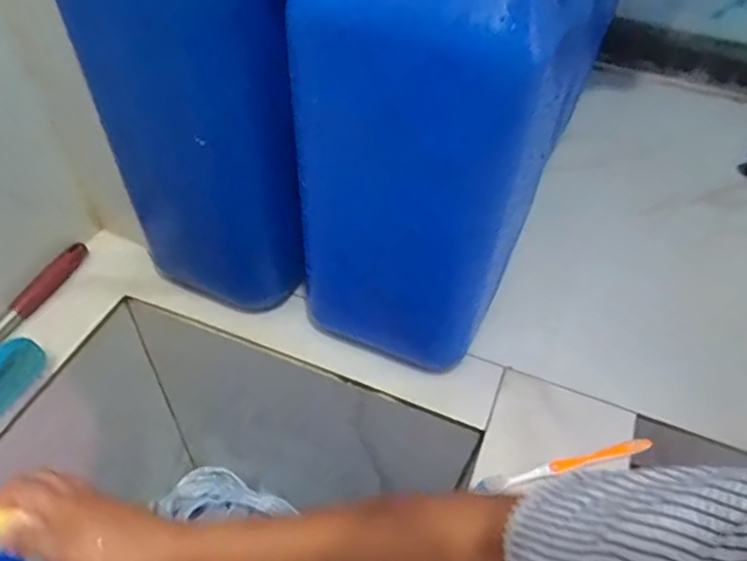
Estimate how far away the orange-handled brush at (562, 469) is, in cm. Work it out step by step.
Edge pixels: (475, 492), (652, 444)
Real size across the view ≈ 16.3 cm
Size in the image = sqrt((652 - 475)^2 + (492 - 444)^2) = 183 px
Focal length ≈ 610 px
Distance from the camera = focal length * real size / size in the image = 610 * 16.3 / 183 = 54.3 cm
